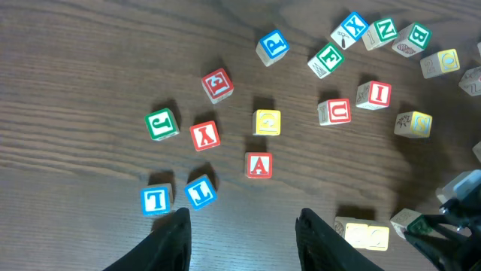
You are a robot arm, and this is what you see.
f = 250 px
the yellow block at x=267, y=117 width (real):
0.031 m
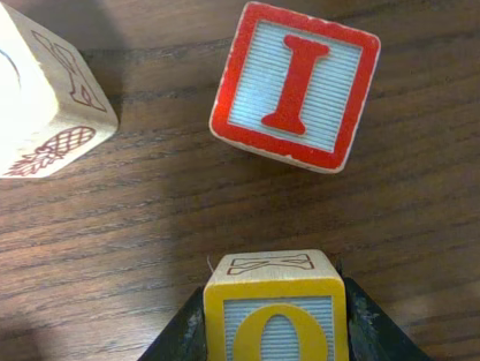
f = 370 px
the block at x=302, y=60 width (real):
0.030 m
